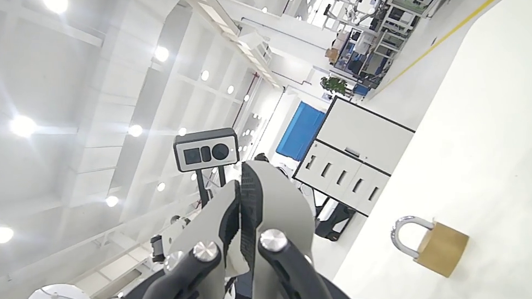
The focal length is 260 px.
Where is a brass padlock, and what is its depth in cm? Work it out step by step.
Position in the image: (439, 247)
Edges: (417, 263), (436, 221)
Size in the image = sqrt((436 - 417)**2 + (263 - 221)**2) = 46 px
Actual size ~ 4.8 cm
Depth = focal length * actual size / size in the image = 260 * 4.8 / 46 = 27.1 cm
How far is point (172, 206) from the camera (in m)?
7.315
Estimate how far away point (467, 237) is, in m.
0.256
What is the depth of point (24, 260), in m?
4.023
